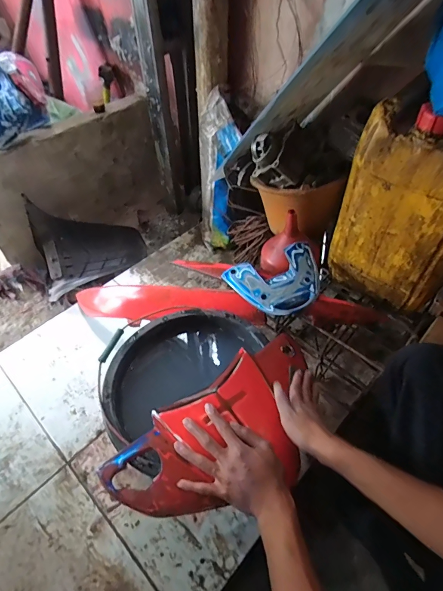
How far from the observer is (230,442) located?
0.494m

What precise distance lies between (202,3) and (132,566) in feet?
3.896

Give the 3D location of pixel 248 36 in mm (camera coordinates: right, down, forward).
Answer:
(66, -639, 842)

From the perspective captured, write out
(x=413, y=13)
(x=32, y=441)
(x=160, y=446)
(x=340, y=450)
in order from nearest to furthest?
(x=340, y=450) < (x=160, y=446) < (x=413, y=13) < (x=32, y=441)

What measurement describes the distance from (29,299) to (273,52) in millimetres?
1046

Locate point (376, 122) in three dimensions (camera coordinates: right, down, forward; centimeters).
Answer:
(24.2, -27.1, 53.4)

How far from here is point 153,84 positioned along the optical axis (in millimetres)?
966

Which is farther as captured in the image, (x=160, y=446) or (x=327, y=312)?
(x=327, y=312)

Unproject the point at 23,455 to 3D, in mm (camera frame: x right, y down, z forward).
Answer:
(-444, 360, 765)

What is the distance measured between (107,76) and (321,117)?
0.849 metres

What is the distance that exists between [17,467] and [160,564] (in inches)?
14.74

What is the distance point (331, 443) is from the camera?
1.529 ft

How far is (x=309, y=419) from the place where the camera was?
0.499 m

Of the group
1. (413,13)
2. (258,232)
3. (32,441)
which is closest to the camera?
(413,13)

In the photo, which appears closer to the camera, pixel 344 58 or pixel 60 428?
pixel 344 58

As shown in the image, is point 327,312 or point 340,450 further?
point 327,312

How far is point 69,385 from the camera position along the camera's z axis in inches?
34.19

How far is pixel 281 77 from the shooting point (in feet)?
2.802

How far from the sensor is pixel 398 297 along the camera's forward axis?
701 mm

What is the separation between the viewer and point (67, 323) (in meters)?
0.992

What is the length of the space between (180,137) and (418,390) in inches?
42.17

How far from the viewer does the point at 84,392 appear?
2.805ft

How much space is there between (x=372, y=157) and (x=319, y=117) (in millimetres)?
362
